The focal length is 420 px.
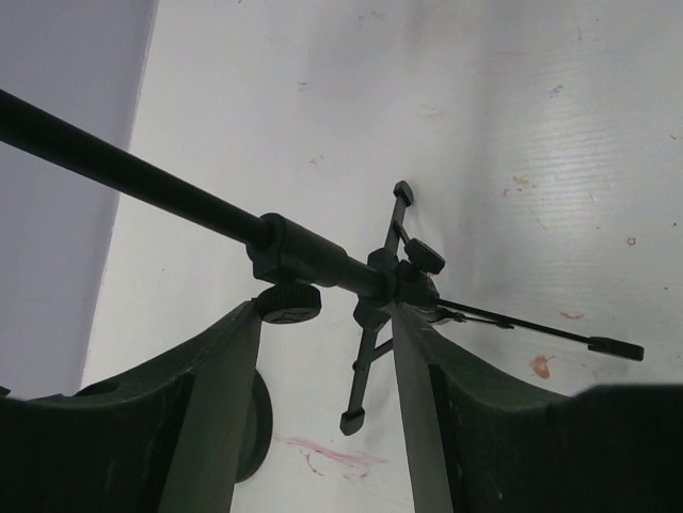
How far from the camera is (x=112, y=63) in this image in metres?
0.58

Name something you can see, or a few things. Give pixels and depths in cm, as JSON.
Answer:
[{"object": "tripod stand", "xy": [161, 185], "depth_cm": 11.0}]

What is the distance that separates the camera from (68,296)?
547 mm

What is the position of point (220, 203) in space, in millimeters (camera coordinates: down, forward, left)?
(-17, 126, 37)

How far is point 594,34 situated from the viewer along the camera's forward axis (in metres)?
0.26

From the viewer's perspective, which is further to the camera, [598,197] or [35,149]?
[598,197]

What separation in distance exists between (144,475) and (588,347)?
227 millimetres

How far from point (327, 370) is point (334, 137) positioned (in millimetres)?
198

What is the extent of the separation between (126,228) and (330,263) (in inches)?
19.00

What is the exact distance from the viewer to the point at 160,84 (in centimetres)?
56.2

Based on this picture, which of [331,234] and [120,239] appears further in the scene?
[120,239]

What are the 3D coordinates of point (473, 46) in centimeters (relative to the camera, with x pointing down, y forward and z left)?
(-15.8, 30.4, -9.5)

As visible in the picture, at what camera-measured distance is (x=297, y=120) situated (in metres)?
0.40

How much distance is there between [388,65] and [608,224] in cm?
21.2

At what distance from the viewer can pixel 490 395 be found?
2.79 inches

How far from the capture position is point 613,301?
0.753 ft

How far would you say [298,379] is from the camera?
13.63 inches

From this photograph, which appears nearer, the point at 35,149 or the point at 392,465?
the point at 35,149
